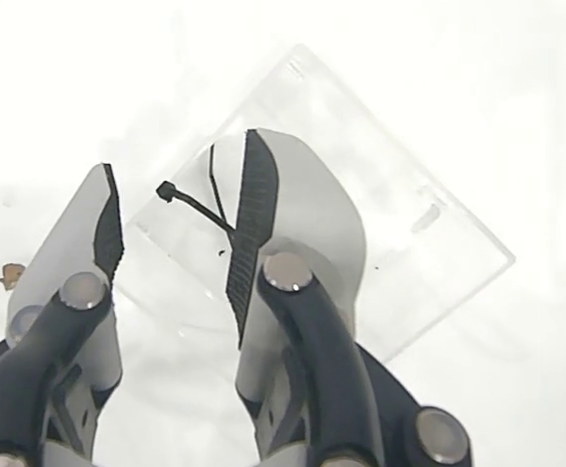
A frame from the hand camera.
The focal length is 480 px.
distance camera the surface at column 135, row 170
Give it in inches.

7.2 in

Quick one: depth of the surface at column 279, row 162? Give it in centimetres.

10.7 cm

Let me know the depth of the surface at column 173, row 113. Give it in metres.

0.176 m

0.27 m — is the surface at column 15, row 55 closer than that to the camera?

Yep

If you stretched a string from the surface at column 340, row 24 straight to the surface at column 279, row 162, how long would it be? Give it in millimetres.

88 mm

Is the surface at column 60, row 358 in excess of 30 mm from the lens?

Yep

